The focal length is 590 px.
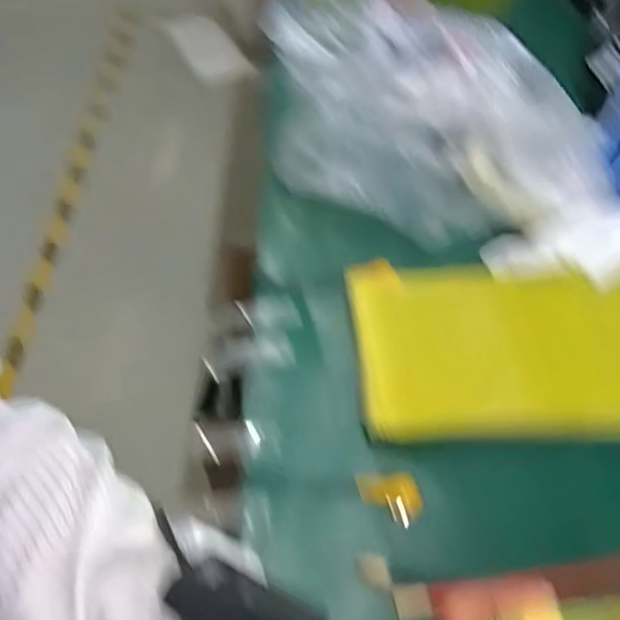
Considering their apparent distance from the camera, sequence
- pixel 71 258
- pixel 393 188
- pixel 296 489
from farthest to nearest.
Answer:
1. pixel 71 258
2. pixel 393 188
3. pixel 296 489

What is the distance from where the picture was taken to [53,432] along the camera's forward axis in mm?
305

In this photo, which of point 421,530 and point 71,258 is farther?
point 71,258

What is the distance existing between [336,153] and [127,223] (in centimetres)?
162.4

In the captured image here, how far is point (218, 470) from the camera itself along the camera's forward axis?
408mm

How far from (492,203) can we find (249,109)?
63.79 inches

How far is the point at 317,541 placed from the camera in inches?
16.02

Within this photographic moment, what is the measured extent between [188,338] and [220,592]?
6.074ft

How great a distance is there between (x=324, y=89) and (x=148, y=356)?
1.616 m

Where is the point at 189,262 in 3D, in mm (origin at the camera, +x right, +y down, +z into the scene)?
(-415, -164, 2033)

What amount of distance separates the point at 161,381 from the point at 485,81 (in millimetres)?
1706

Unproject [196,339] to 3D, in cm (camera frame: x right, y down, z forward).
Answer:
(-39.8, 10.2, 206.6)

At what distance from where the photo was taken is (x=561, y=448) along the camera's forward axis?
1.407 ft

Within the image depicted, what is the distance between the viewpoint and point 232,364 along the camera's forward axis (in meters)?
0.453

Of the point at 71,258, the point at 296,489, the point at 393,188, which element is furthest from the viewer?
the point at 71,258

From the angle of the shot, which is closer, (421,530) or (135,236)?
(421,530)

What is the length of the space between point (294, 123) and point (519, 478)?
0.388 metres

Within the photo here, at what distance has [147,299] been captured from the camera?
6.572ft

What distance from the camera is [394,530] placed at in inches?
16.63

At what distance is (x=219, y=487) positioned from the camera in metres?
0.398

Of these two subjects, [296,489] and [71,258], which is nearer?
[296,489]

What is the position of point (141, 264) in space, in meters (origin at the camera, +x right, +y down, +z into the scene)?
(-0.575, -0.154, 2.014)

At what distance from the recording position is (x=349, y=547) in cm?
41.4
